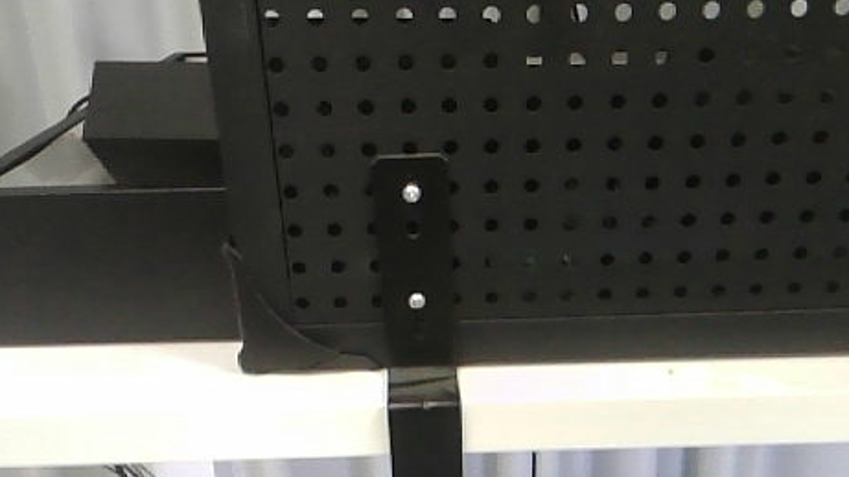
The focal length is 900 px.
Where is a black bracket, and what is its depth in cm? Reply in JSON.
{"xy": [411, 185], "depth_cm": 35.5}
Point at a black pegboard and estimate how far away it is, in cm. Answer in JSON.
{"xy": [709, 133], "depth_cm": 35.1}
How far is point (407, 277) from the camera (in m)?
0.371
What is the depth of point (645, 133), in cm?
35.0
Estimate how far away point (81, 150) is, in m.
0.472
